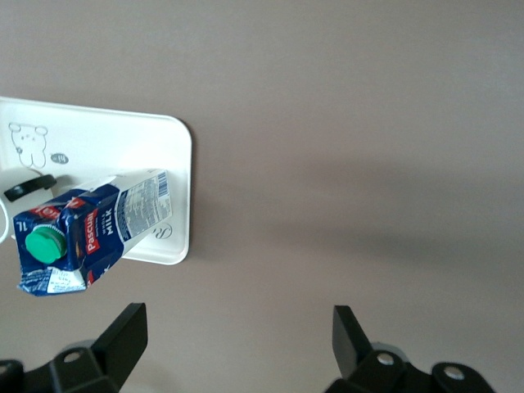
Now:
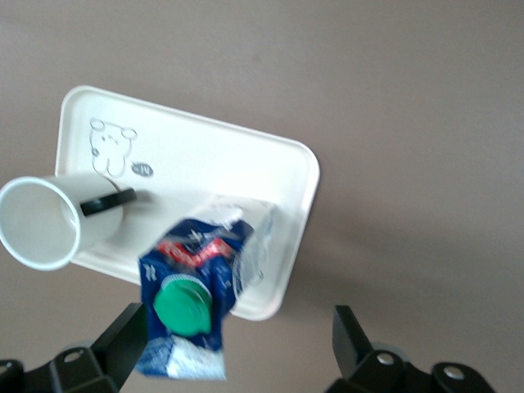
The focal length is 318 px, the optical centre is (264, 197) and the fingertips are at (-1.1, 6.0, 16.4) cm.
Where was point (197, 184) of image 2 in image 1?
[104, 163]
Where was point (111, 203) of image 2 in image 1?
[30, 187]
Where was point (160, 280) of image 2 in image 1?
[29, 230]
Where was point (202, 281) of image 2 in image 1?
[56, 226]
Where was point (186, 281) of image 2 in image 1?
[42, 227]
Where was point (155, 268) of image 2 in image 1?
[25, 223]
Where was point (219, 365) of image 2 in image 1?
[77, 279]
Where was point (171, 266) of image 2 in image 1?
[37, 220]
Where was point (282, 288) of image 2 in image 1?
[187, 236]
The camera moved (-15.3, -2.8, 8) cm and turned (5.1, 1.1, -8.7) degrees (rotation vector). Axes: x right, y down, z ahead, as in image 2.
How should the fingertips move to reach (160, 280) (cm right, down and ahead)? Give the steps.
Match in image 1: (29, 230)
Lens distortion: small
Without the rotation = (29, 230) rotated by (-5.1, -1.1, 8.7) degrees = (13, 222)
Parallax in x = 13 − 160 = -147 px
Pixels from centre = 13 − 264 = -251 px
Depth = (focal length × move right − pixels from centre × move ahead) / parallax = (318 × (-15.3) − (-251) × 8) / (-147) = (-4865.4 − (-2008)) / (-147) = -2857.4 / (-147) = 19.4 cm
Right of the camera = (x − centre x) × depth / focal length = (160 − 264) × 19.4 / 318 = -6.3 cm
Down from the camera = (y − centre y) × depth / focal length = (280 − 197) × 19.4 / 318 = 5.1 cm
From the fingertips = (right, down, depth) − fingertips = (-6.3, 5.1, 19.4) − (-1.1, 6.0, 16.4) = (-5.2, -0.9, 3.0) cm
Between the fingers? no
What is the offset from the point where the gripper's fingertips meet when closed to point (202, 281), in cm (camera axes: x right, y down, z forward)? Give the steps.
Match in image 1: (56, 226)
Lens distortion: small
Without the rotation = (56, 226) rotated by (-5.1, -1.1, 8.7) degrees = (41, 222)
Parallax in x = 41 − 202 = -161 px
Pixels from centre = 41 − 264 = -223 px
Depth = (focal length × move right − pixels from centre × move ahead) / parallax = (318 × (-15.3) − (-223) × 8) / (-161) = (-4865.4 − (-1784)) / (-161) = -3081.4 / (-161) = 19.1 cm
Right of the camera = (x − centre x) × depth / focal length = (202 − 264) × 19.1 / 318 = -3.7 cm
Down from the camera = (y − centre y) × depth / focal length = (281 − 197) × 19.1 / 318 = 5.0 cm
From the fingertips = (right, down, depth) − fingertips = (-3.7, 5.0, 19.1) − (-1.1, 6.0, 16.4) = (-2.6, -1.0, 2.7) cm
Between the fingers? no
